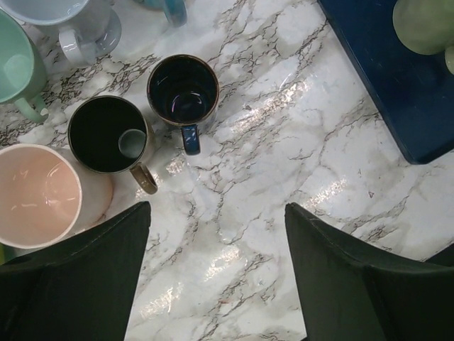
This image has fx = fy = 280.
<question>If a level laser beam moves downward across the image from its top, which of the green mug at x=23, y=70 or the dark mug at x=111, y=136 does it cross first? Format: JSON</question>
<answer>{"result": "the green mug"}</answer>
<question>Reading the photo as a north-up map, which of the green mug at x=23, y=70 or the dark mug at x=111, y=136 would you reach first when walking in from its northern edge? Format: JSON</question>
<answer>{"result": "the green mug"}</answer>
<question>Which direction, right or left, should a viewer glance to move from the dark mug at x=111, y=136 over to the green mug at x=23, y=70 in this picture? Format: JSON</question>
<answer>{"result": "left"}</answer>
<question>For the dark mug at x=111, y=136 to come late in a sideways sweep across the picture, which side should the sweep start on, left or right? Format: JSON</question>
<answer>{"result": "right"}</answer>
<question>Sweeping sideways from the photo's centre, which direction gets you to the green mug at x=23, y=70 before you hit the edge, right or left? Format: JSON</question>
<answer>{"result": "left"}</answer>
